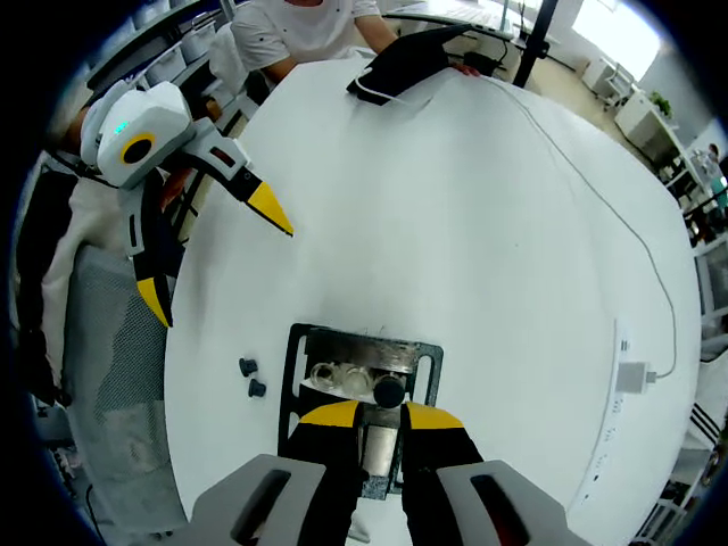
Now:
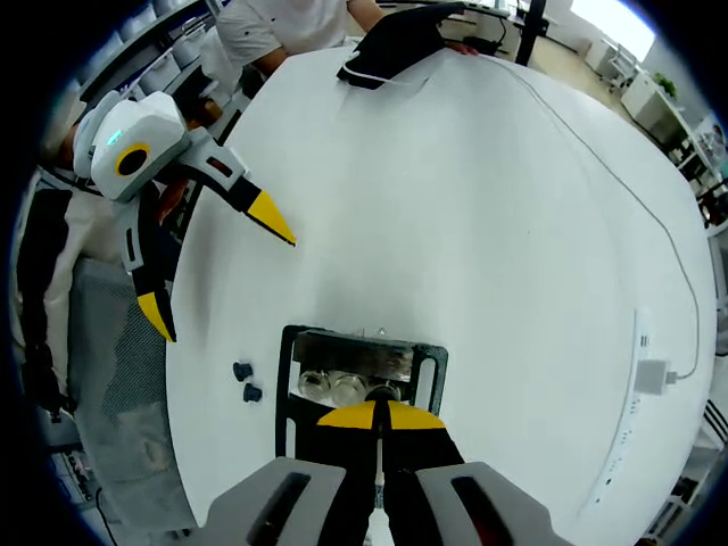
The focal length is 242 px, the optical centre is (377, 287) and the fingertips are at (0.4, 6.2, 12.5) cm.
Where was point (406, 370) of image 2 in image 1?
[408, 362]
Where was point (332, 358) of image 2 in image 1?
[343, 350]
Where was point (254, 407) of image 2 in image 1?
[258, 402]
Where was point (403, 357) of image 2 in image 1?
[406, 351]
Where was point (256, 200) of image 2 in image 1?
[256, 191]
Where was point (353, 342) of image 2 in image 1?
[359, 337]
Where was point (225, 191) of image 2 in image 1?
[227, 180]
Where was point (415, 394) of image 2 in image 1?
[413, 388]
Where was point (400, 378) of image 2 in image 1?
[403, 369]
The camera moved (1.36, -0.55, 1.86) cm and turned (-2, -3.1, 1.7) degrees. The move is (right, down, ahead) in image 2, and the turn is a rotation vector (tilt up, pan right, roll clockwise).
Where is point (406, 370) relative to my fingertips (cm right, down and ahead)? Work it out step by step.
Same point in image 1: (408, 362)
Lens distortion: small
With the camera's turn undone = (408, 362) rotated by (2, 3.1, -1.7) degrees = (423, 352)
Parallax in y = 352 − 370 = -18 px
Pixels from centre = 352 − 287 = 65 px
Depth = (focal length × move down − pixels from centre × move ahead) / parallax = (242 × (-0.55) − 65 × 1.86) / (-18) = (-133.1 − 120.9) / (-18) = -254 / (-18) = 14.1 cm
Right of the camera ≈ 1.8 cm
Down from the camera ≈ 5.1 cm
From the fingertips = (right, down, depth) − fingertips = (1.8, 5.1, 14.1) − (0.4, 6.2, 12.5) = (1.4, -1.1, 1.6) cm
Would closing now pinch that exact spot? no
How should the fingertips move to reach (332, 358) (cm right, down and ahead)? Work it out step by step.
Same point in image 1: (343, 350)
Lens distortion: small
With the camera's turn undone = (343, 350) rotated by (2, 3.1, -1.7) degrees = (358, 341)
Parallax in x = 358 − 332 = 26 px
Pixels from centre = 358 − 377 = -19 px
Depth = (focal length × move right − pixels from centre × move ahead) / parallax = (242 × 1.36 − (-19) × 1.86) / 26 = (329.12 − (-35.34)) / 26 = 364.46 / 26 = 14.0 cm
Right of the camera ≈ -2.7 cm
Down from the camera ≈ 4.3 cm
From the fingertips = (right, down, depth) − fingertips = (-2.7, 4.3, 14.0) − (0.4, 6.2, 12.5) = (-3.1, -1.9, 1.5) cm
Would closing now pinch that exact spot? no
